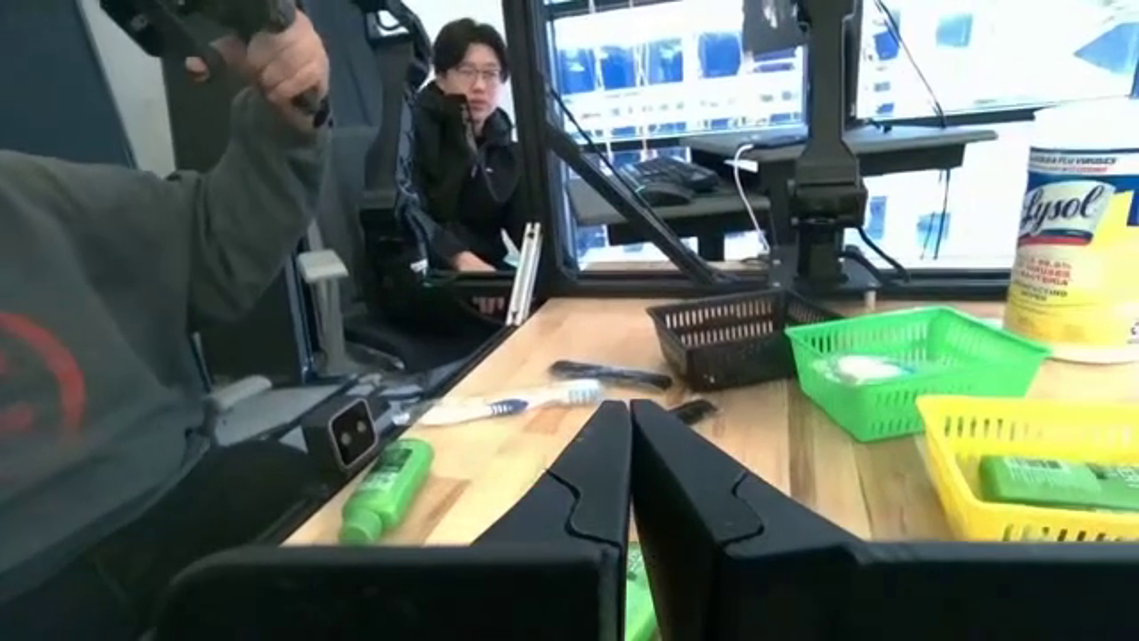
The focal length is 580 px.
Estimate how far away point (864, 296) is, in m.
0.688
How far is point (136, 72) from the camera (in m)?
2.419
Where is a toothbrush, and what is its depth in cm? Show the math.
Location: (575, 392)
Endpoints: (423, 416), (602, 388)
Size in the image = sqrt((602 - 423)^2 + (416 - 388)^2) = 181 px
Real size: about 16.5 cm
Depth = focal length * real size / size in the image = 580 * 16.5 / 181 = 52.9 cm
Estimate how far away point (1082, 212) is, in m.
0.468
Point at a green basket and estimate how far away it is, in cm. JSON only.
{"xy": [880, 415], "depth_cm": 40.6}
